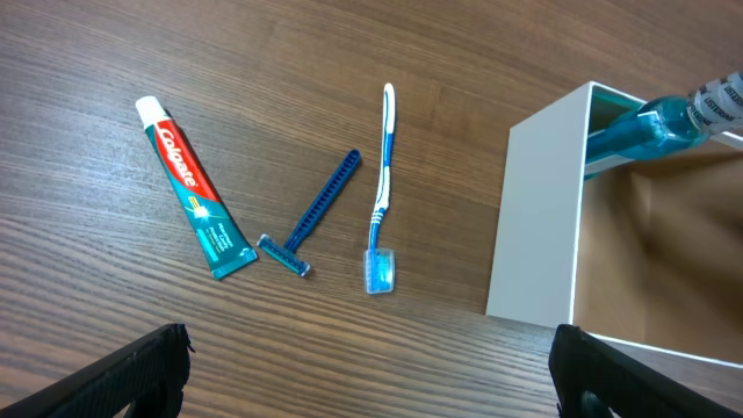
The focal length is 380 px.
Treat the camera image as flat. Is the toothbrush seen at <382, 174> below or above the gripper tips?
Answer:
In the camera image, the toothbrush seen at <382, 174> is above the gripper tips.
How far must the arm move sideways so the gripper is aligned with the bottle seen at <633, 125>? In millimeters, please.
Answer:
180 mm to the right, more or less.
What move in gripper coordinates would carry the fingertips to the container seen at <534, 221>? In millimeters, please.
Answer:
The TCP reaches the container seen at <534, 221> after a tool-frame translation of 131 mm to the right, 69 mm down and 197 mm forward.
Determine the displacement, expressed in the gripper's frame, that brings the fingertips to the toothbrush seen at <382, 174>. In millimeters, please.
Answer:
In the gripper's own frame, the offset from the fingertips to the toothbrush seen at <382, 174> is 9 mm to the right, 44 mm down and 236 mm forward.
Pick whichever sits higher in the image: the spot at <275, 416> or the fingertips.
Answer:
In the image, the fingertips appear higher than the spot at <275, 416>.
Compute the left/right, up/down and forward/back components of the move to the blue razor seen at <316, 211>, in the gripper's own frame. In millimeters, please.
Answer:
In the end effector's own frame, reaching the blue razor seen at <316, 211> takes a move of 45 mm to the left, 64 mm down and 204 mm forward.
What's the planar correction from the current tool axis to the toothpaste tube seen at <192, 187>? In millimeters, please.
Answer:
The gripper should go 133 mm to the left and 35 mm down.
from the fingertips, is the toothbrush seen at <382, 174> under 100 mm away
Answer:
Nope.
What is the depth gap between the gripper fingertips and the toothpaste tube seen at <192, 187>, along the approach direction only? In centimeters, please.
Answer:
Approx. 18.6 cm.
